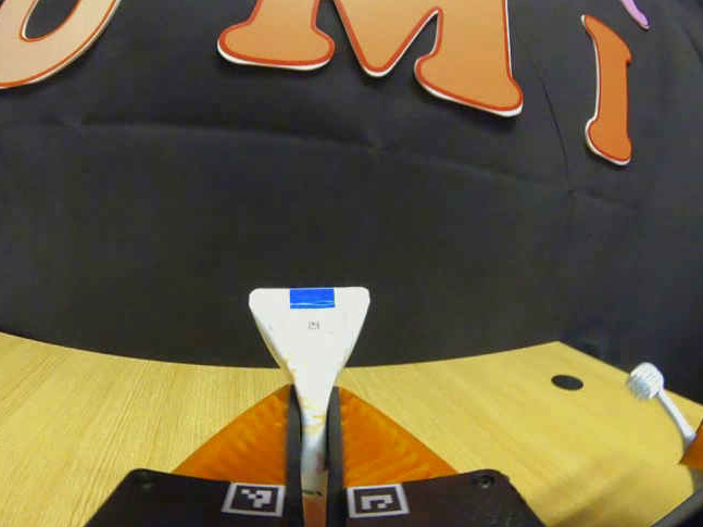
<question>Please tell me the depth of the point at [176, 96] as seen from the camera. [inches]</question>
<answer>12.0 inches</answer>
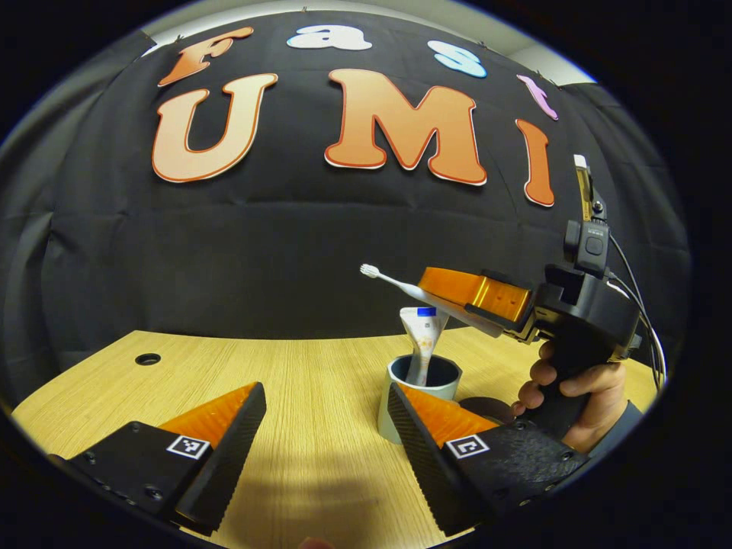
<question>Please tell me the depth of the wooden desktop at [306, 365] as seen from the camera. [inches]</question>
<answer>16.7 inches</answer>
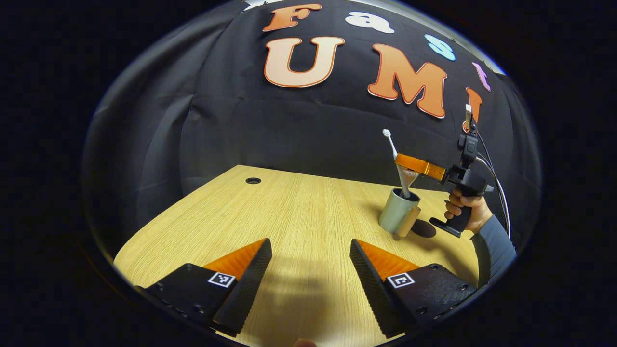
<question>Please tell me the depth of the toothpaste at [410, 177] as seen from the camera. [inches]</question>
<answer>11.8 inches</answer>
